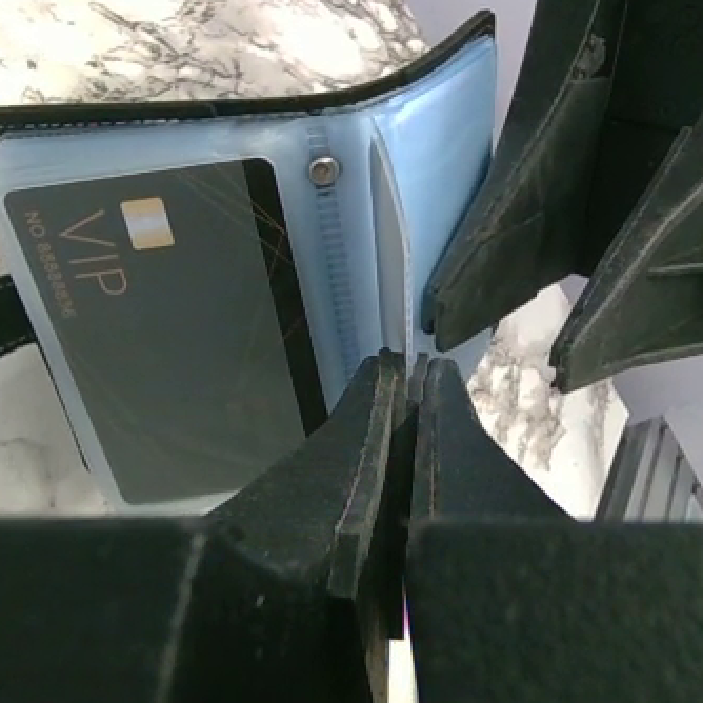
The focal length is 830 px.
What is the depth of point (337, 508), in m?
0.079
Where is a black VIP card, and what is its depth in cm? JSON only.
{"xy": [165, 278], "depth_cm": 17.7}
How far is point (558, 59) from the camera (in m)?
0.229
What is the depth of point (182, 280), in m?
0.178
